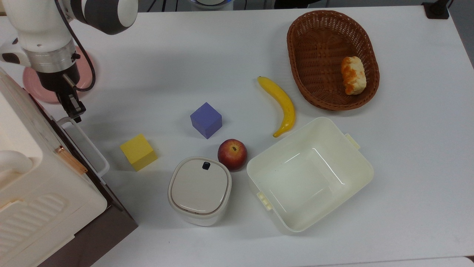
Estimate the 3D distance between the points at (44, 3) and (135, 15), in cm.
14.6
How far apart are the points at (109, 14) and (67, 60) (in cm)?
12.6
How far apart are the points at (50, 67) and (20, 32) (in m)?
0.07
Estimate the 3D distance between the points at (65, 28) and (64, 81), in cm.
10.5
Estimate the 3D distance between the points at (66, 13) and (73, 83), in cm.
13.4
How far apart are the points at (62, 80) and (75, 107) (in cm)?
6.4
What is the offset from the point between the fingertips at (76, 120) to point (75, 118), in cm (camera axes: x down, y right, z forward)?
-0.3, 1.0, -2.4
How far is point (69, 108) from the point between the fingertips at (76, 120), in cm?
6.2
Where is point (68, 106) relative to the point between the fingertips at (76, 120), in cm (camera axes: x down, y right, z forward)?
-2.6, 1.4, -6.1
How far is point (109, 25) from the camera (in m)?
0.57
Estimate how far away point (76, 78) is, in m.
0.66
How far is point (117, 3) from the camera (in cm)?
55.8
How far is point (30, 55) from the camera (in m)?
0.58
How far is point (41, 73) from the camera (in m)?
0.62
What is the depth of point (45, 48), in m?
0.57
